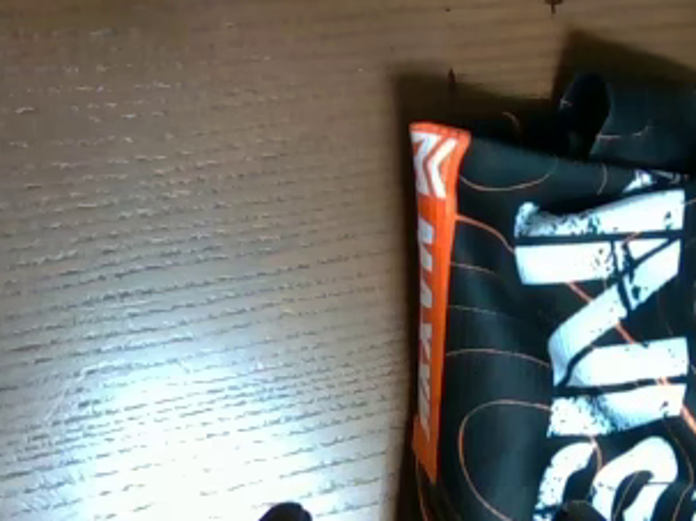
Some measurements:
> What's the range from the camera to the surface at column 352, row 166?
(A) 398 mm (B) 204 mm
B
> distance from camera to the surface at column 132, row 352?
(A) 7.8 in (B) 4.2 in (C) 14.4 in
A
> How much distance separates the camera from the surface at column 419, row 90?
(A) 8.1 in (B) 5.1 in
A
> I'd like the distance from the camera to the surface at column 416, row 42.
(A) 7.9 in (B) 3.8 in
A
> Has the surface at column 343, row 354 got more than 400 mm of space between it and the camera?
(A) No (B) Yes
A
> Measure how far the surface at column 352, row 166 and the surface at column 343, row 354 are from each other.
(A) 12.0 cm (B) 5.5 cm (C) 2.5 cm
B
